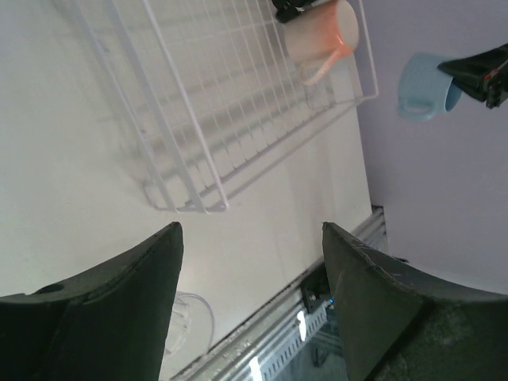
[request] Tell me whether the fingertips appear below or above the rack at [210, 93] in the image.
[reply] below
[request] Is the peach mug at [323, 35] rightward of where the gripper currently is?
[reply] yep
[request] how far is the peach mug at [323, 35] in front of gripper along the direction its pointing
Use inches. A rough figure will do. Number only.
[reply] 15
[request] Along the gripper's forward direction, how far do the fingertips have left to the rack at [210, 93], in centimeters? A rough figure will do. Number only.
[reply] 31
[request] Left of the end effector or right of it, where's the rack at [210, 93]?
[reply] left
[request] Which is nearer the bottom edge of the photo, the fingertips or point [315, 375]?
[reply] point [315, 375]
